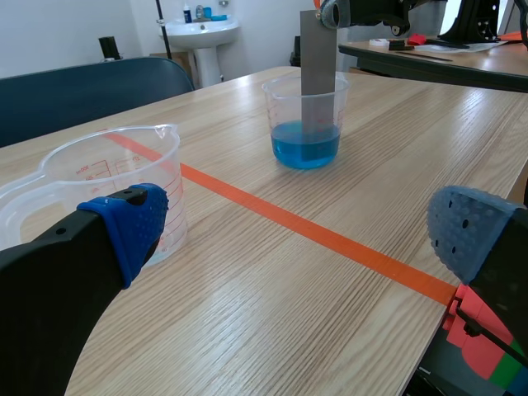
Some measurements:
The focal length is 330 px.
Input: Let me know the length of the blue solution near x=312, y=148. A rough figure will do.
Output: 8 cm.
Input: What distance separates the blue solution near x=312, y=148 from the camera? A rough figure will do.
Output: 35 cm.
